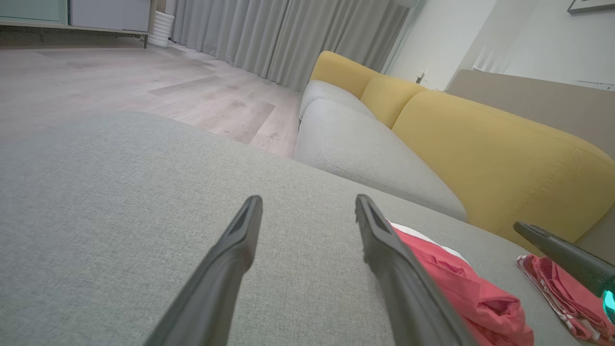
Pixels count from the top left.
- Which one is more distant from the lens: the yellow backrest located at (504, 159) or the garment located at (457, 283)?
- The yellow backrest
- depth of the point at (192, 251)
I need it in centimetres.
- About 22.0 centimetres
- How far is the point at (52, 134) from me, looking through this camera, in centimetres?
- About 29.8 centimetres
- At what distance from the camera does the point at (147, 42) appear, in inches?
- About 103.6 inches
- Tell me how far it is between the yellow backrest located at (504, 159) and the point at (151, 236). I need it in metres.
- About 0.970 metres
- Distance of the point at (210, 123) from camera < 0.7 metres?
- No
